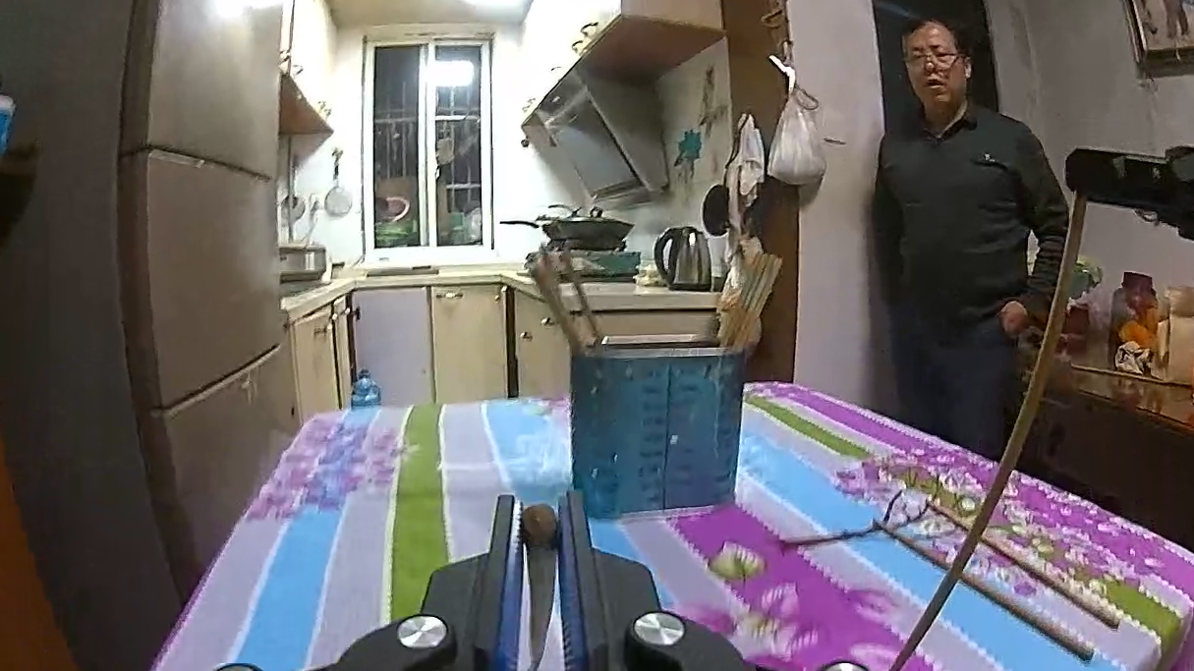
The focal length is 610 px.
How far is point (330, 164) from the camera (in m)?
3.243
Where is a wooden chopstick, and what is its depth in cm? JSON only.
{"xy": [1016, 609], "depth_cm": 28.6}
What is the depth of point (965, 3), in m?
1.640
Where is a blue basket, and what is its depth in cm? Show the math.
Pixel: (655, 418)
Edges: (571, 432), (739, 432)
Span in the image = 739 − 571 = 168 px
Real span ≈ 14.5 cm
Distance = focal length × real span / span in the image = 610 × 14.5 / 168 = 52.6 cm
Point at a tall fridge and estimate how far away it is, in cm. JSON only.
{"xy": [132, 311], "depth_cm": 66.2}
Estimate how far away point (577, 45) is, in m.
2.023
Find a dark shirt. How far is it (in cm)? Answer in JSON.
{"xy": [961, 200], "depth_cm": 115.6}
